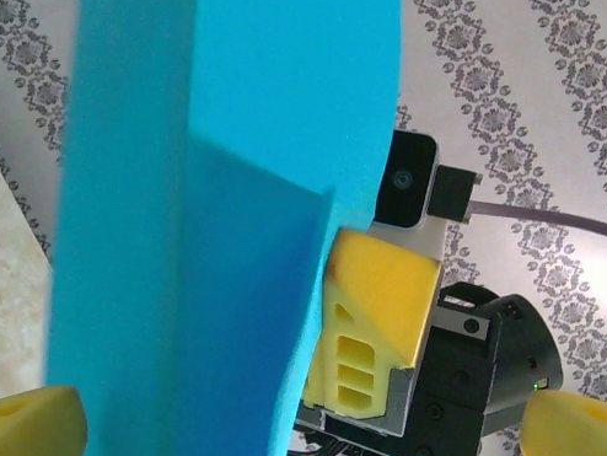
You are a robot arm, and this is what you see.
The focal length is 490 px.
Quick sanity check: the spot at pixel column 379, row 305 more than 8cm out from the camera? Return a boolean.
True
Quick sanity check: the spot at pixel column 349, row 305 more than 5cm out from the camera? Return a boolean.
True
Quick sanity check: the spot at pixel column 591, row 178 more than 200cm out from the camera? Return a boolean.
False
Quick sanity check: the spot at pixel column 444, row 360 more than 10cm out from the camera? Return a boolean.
True
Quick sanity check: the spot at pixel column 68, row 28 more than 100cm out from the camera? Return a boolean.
False
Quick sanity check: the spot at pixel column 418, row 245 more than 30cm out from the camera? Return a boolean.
False
